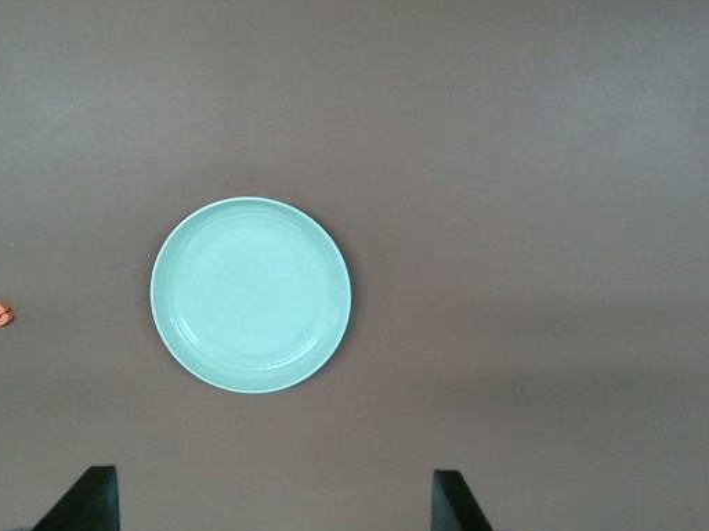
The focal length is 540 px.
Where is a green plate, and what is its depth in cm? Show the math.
Pixel: (249, 288)
Edge pixels: (151, 295), (350, 295)
Apparent size = 350 - 151 = 199 px
Physical size ≈ 19.8 cm
Distance = focal length * physical size / apparent size = 540 * 19.8 / 199 = 53.7 cm
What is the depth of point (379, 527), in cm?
60.1
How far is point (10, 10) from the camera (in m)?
0.509
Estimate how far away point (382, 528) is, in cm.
60.2
